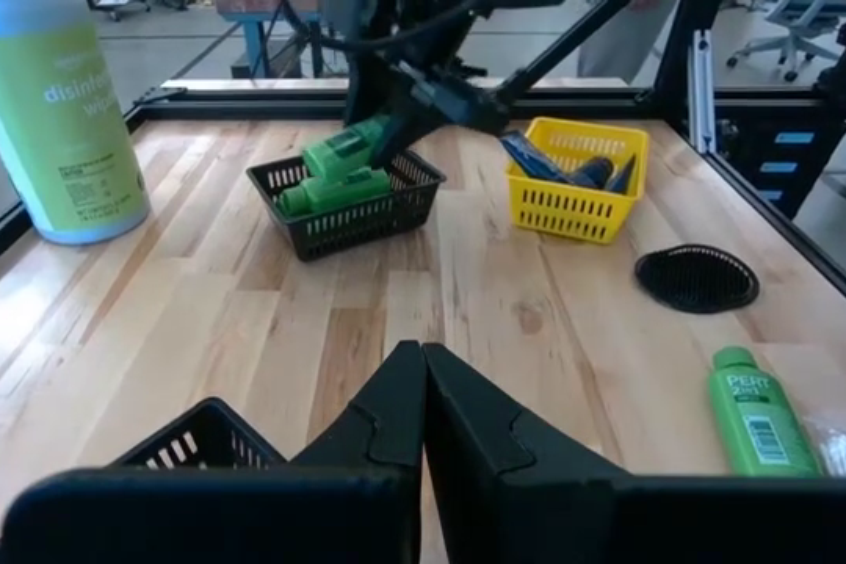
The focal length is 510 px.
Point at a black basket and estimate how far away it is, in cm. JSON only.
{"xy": [320, 234], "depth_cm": 43.1}
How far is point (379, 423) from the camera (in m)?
0.069
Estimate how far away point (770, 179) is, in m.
0.711
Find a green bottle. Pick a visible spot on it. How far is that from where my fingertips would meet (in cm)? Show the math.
Where the fingertips would meet: at (421, 375), depth ≈ 11.0 cm
Green bottle: at (763, 436), depth ≈ 27.0 cm
Forward = object depth − fingertip depth = 27.0 − 11.0 = 16.0 cm
Right of the fingertips ≈ 19.9 cm
Down from the fingertips ≈ 6.1 cm
Distance = √(forward² + right² + down²) = √(16.0² + 19.9² + 6.1²) = 26.3 cm
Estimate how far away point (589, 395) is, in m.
0.327
